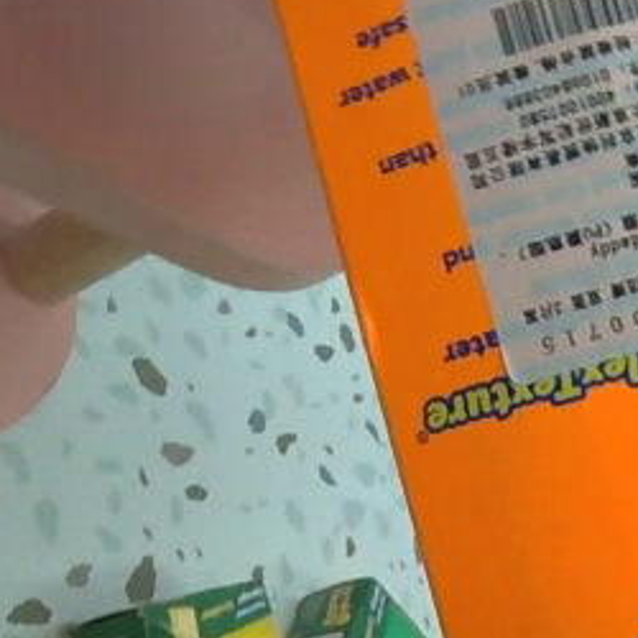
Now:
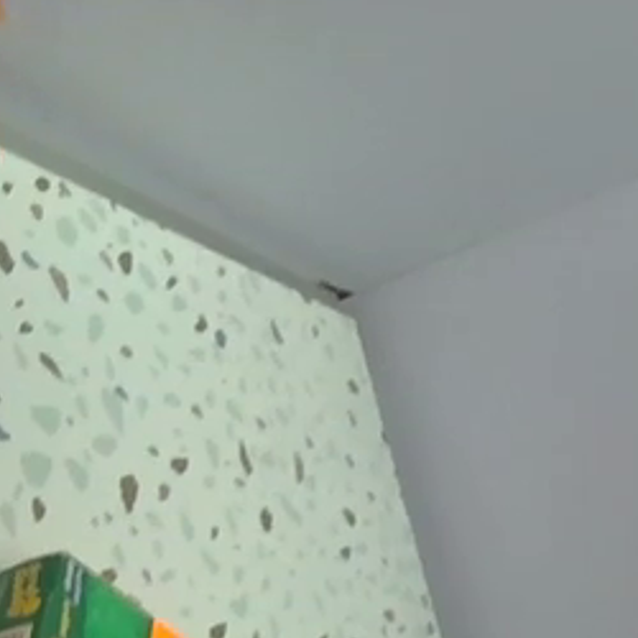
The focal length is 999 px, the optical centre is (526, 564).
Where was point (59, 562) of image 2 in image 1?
[369, 586]
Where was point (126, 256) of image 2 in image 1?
hidden
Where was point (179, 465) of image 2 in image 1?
hidden
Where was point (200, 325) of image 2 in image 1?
hidden
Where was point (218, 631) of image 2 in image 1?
out of view
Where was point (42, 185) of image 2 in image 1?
hidden
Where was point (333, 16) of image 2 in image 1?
out of view
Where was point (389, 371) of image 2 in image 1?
out of view
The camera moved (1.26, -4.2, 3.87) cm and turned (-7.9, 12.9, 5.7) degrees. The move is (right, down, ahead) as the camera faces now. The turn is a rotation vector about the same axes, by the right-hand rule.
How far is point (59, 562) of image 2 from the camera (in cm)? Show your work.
In image 1: (369, 586)
Lens distortion: small
Corrected for the turn = (369, 586) rotated by (7.9, -12.9, -5.7) degrees = (120, 473)
Disparity in y = 473 − 562 = -89 px
Pixels from centre = 473 − 564 = -91 px
Depth = (focal length × move down − pixels from centre × move ahead) ÷ disparity = (999 × (-4.2) − (-91) × 3.87) ÷ (-89) = (-4195.8 − (-352.17)) ÷ (-89) = -3843.63 ÷ (-89) = 43.2 cm
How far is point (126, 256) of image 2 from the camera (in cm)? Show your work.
In image 1: hidden, so can't triangulate
Depth by eye ≈ 62.5 cm
